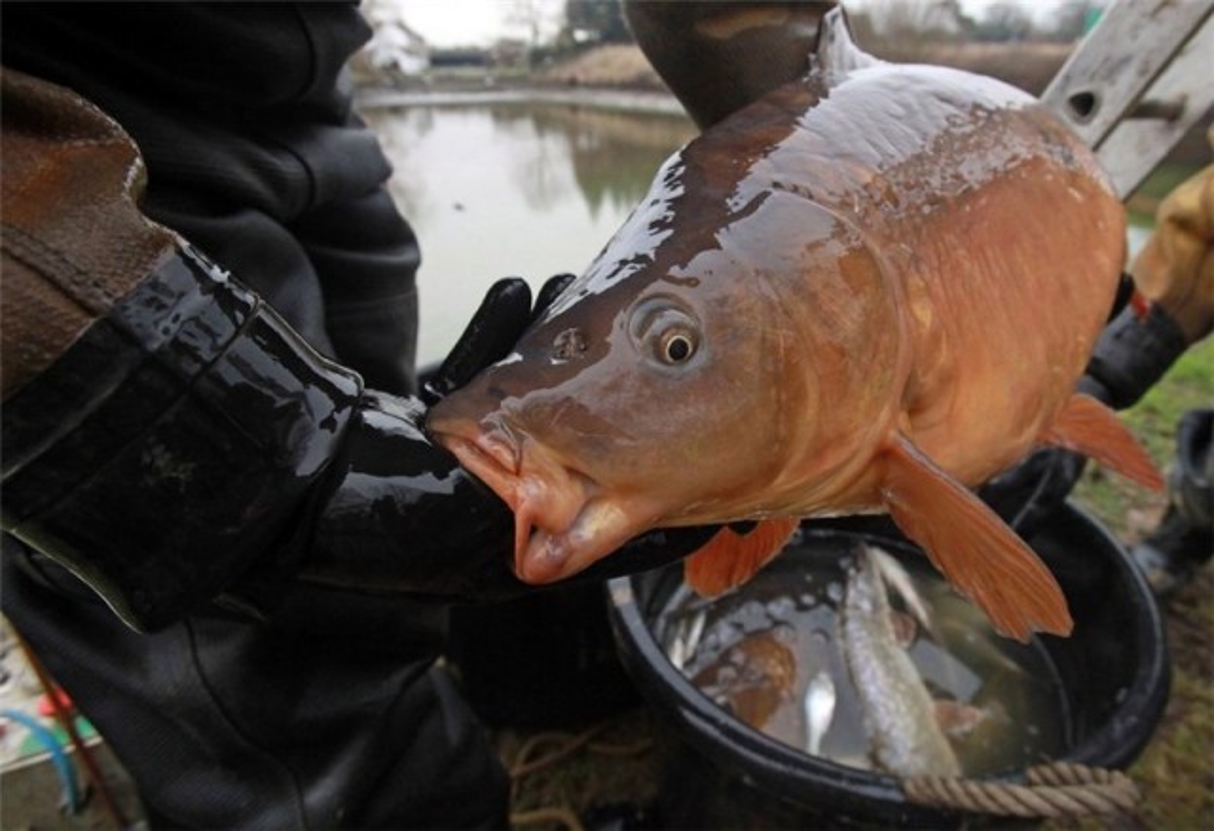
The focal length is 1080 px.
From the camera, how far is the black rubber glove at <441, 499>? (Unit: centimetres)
Roughly 44.3 cm from the viewpoint.
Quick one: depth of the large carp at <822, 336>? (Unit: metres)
Around 0.501 m.
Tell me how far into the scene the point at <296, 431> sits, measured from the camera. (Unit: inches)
Approximately 17.0 in.
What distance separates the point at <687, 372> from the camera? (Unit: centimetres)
Looks like 47.2 cm.
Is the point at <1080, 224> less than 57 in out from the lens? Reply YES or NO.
YES
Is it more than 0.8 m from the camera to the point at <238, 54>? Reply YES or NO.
NO
